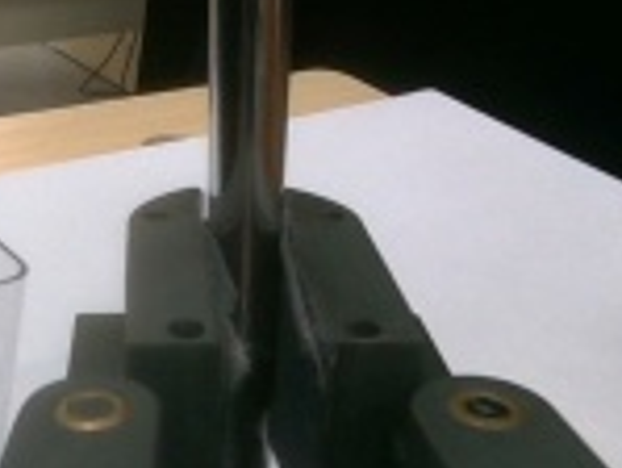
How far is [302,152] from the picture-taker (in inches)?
23.01

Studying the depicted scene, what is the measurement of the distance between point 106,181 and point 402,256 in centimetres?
16.4

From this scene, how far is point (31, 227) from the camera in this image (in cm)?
42.8

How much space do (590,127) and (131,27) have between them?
1092mm

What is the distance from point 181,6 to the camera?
152.6 cm

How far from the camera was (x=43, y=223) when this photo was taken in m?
0.43

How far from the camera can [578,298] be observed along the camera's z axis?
1.654ft

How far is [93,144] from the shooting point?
1.865 feet

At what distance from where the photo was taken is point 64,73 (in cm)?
210.4

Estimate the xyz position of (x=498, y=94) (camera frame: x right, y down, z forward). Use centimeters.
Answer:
(26.7, -20.7, 139.6)

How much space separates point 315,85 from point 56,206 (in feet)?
1.15

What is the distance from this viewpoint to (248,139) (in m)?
0.09

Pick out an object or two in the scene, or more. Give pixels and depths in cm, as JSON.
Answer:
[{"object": "makeup brush", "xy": [252, 22], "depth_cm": 8.5}]

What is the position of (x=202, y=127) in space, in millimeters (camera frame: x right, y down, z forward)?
(-77, -74, 628)
